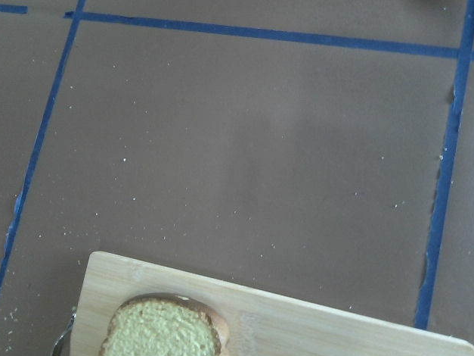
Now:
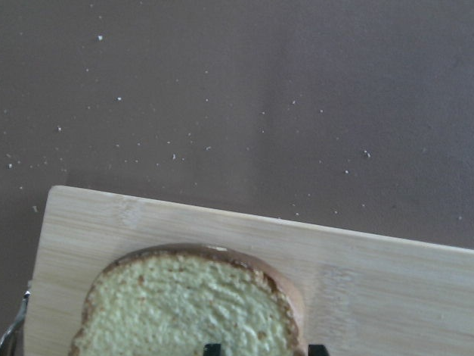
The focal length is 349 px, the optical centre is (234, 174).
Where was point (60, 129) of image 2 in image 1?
[96, 214]
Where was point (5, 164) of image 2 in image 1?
[61, 232]
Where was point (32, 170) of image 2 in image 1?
[78, 238]
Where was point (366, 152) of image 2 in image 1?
[272, 245]
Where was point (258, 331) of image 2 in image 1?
[201, 344]
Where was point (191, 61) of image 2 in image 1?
[178, 180]
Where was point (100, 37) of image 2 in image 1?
[124, 159]
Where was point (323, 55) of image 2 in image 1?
[253, 185]
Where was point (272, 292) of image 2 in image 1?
[209, 325]
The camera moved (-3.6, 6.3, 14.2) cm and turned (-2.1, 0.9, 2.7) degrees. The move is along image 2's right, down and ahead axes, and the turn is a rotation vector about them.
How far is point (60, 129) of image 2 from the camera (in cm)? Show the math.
Same point in image 1: (96, 214)
Lens distortion: small
Corrected for the turn = (96, 214) rotated by (2.1, -0.9, -2.7) degrees = (92, 208)
Parallax in y = 208 - 129 = 79 px
Pixels from centre = 208 - 174 = 34 px
Depth = (focal length * move down - pixels from centre * move ahead) / parallax = (349 * 6.3 - 34 * 14.2) / 79 = (2198.7 - 482.8) / 79 = 1715.9 / 79 = 21.7 cm
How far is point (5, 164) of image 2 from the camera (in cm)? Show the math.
Same point in image 1: (61, 232)
Lens distortion: small
Corrected for the turn = (61, 232) rotated by (2.1, -0.9, -2.7) degrees = (58, 228)
Parallax in y = 228 - 164 = 64 px
Pixels from centre = 228 - 174 = 54 px
Depth = (focal length * move down - pixels from centre * move ahead) / parallax = (349 * 6.3 - 54 * 14.2) / 64 = (2198.7 - 766.8) / 64 = 1431.9 / 64 = 22.4 cm
